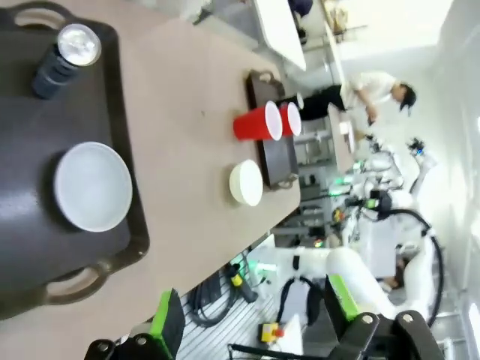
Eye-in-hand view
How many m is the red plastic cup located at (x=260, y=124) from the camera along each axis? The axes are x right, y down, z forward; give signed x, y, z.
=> [0.069, -0.160, 0.691]
